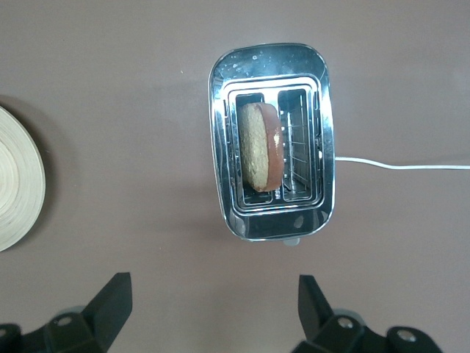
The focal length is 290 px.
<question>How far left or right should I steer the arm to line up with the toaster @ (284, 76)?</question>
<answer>0.071 m right.</answer>
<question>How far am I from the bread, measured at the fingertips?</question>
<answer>Approximately 0.189 m.</answer>
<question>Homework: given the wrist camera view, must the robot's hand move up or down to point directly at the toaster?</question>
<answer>Up.</answer>
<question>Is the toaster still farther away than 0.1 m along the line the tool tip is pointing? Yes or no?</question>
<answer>Yes.</answer>
